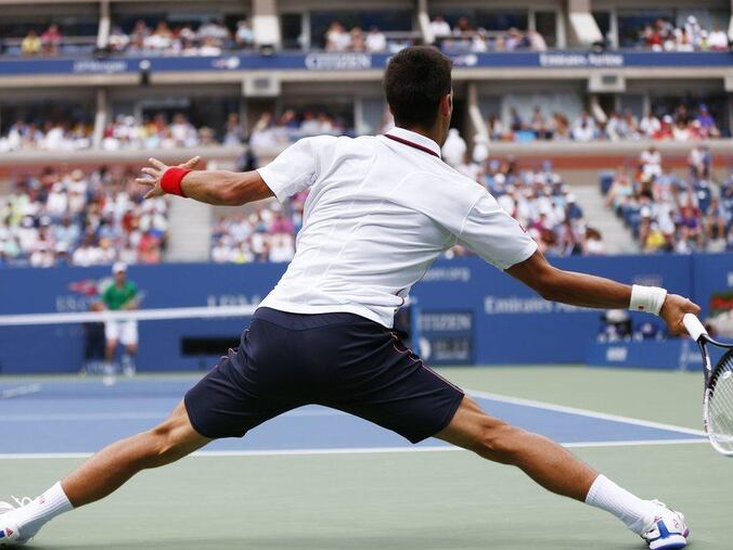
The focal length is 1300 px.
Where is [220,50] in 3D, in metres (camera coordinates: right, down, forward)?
(-3.91, -6.02, 34.96)

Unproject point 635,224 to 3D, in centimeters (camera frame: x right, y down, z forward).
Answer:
(568, -108, 2751)

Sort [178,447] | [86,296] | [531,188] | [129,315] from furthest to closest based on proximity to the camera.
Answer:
[531,188]
[86,296]
[129,315]
[178,447]

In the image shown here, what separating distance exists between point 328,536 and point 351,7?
105ft

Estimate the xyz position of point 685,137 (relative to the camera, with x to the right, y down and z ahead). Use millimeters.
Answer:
(8131, -3506, 33208)

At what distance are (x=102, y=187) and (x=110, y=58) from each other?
656 centimetres

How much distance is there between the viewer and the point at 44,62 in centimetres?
3410

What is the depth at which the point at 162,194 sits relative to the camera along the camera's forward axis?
16.2ft

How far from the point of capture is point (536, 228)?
26.2 metres

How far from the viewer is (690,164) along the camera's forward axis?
2982cm

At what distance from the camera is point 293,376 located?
15.4ft

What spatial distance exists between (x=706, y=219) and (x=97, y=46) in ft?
57.1

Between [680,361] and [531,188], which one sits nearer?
[680,361]

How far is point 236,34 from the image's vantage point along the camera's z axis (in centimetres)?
3580

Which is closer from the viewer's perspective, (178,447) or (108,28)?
(178,447)

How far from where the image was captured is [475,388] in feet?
56.4

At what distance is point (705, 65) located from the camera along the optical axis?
34898 mm

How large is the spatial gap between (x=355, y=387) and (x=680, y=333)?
4.10 ft

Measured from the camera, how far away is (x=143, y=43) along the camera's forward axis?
34985mm

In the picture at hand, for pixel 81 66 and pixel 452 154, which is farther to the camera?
pixel 81 66

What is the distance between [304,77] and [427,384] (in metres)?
30.1

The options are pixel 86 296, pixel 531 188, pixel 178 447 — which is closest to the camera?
pixel 178 447

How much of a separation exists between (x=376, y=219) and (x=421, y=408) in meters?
0.71
